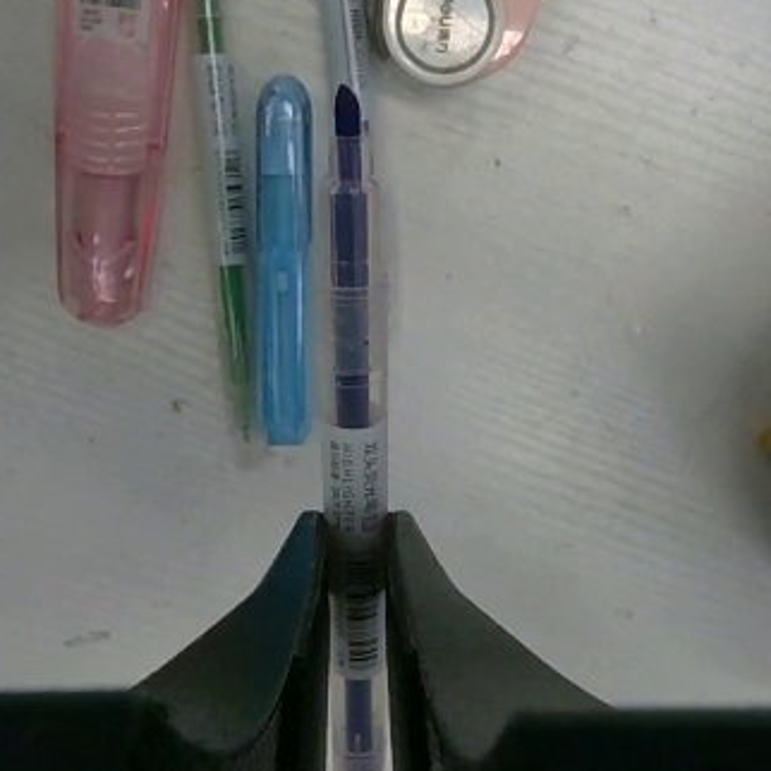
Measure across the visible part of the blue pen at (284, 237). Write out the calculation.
Actual size ~ 8.4 cm
Edge pixels: (284, 77), (284, 444)
Apparent size = 444 - 77 = 367 px
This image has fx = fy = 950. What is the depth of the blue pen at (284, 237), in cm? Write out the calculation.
Depth = focal length * actual size / apparent size = 950 * 8.4 / 367 = 21.7 cm
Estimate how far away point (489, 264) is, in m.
0.236
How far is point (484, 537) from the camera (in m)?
0.256
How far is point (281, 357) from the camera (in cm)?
21.8
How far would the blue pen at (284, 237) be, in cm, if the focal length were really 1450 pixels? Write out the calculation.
Depth = focal length * actual size / apparent size = 1450 * 8.4 / 367 = 33.2 cm
